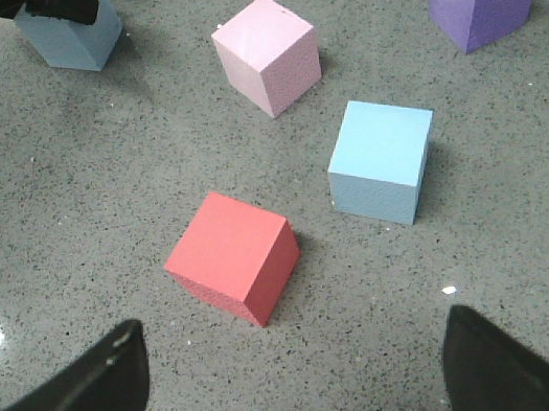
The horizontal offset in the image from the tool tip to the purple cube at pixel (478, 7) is 14.0 centimetres right.
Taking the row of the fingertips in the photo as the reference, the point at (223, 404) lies below it.
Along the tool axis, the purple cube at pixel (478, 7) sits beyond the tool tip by 33.6 centimetres.
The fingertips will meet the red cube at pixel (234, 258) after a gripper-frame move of 4.0 centimetres left, 7.2 centimetres down and 19.6 centimetres forward.
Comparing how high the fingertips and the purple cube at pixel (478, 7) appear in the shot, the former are lower.
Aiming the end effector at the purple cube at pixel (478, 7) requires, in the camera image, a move up.
